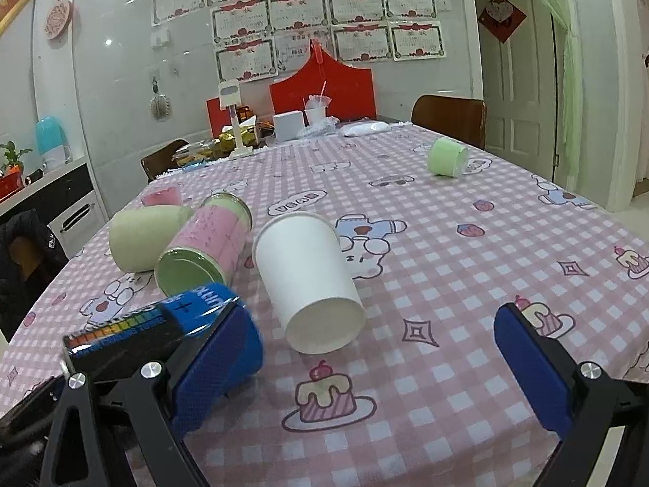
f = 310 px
- gripper aperture needed for the white paper cup @ x=309, y=284 (mm)?
- 55 mm
- What's the camera's distance to the white paper cup @ x=309, y=284 (mm)?
- 177 mm
- Pick the nearer of the small green cup @ x=447, y=158 and the pink checked tablecloth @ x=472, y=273.
- the pink checked tablecloth
